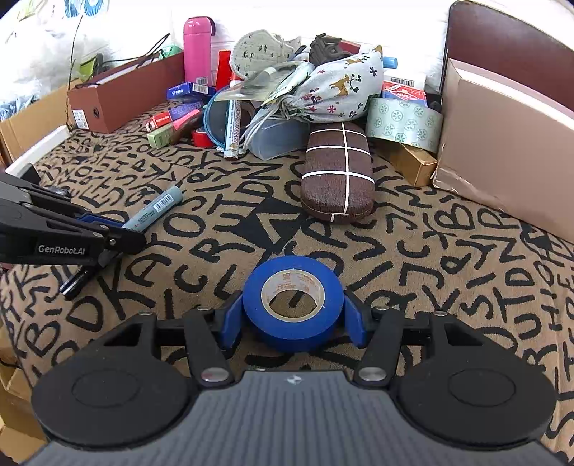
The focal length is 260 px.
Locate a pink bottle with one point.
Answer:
[197,50]

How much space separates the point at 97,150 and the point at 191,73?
11.40 inches

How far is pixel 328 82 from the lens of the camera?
240 millimetres

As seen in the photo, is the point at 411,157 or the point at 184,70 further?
the point at 184,70

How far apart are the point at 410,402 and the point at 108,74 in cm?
79.3

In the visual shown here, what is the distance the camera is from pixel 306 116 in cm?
26.5

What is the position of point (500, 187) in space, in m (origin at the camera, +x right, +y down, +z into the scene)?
(0.206, -0.045, 0.208)

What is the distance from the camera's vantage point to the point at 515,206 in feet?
0.684

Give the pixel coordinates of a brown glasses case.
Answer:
[337, 172]

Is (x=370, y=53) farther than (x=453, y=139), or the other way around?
(x=370, y=53)

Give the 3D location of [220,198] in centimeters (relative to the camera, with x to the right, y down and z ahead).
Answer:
(-6.9, -3.2, 24.1)

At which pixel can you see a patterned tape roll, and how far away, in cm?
(404, 124), 24.7 cm

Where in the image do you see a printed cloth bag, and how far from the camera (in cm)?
(337, 86), 24.1 cm

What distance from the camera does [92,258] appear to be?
0.399 feet

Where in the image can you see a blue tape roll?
[292,307]

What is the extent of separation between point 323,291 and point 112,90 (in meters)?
0.535

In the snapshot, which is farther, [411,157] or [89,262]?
[411,157]

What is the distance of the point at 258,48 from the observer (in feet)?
0.917

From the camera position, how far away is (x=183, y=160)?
0.303 meters

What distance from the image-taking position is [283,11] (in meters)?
0.406

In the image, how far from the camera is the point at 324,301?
0.426 feet

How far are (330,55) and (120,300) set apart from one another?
316mm
